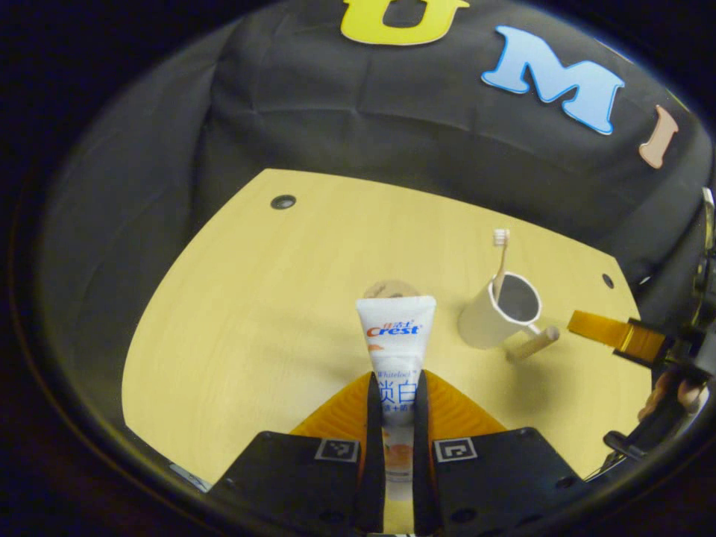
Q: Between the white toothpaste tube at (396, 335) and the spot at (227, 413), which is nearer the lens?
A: white toothpaste tube at (396, 335)
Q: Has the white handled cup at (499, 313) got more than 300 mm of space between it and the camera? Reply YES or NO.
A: NO
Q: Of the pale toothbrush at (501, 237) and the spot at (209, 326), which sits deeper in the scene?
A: spot at (209, 326)
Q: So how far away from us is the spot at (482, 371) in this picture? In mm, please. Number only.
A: 267
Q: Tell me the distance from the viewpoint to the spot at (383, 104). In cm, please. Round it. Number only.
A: 43
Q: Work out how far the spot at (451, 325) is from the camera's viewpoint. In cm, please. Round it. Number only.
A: 31
